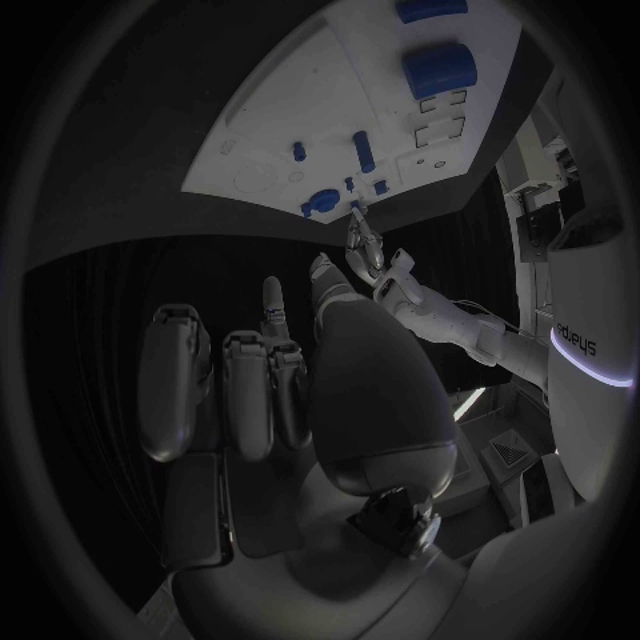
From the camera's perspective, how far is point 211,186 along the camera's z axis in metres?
0.19

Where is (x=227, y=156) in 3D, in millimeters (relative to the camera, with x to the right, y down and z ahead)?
(-100, -147, 155)

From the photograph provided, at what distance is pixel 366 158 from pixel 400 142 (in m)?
0.09

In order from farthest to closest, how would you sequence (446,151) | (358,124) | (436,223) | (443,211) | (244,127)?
1. (436,223)
2. (443,211)
3. (446,151)
4. (358,124)
5. (244,127)

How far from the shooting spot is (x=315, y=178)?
0.831ft

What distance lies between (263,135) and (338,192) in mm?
204

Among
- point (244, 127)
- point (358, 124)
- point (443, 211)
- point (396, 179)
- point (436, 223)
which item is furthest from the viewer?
point (436, 223)

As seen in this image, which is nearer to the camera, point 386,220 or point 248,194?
point 248,194

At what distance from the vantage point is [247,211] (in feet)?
0.99

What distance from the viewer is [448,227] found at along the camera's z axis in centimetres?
103.1

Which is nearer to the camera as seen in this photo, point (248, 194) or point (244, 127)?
point (244, 127)

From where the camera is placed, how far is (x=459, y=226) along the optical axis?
1010 mm

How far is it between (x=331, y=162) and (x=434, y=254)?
1.21 meters

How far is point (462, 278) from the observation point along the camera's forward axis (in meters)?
1.07

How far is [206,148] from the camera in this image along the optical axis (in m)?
0.13

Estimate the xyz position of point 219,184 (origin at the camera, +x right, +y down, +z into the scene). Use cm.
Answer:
(-13.0, -14.5, 19.4)

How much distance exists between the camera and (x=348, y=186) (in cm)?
27.8

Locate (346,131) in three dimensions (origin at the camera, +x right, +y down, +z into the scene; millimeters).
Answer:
(32, -163, 151)

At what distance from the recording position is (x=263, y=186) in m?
0.23

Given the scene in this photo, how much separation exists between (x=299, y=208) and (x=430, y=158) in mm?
261

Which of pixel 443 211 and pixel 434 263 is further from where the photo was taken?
pixel 434 263

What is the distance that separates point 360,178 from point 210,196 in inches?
9.80

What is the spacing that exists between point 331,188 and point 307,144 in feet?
0.48
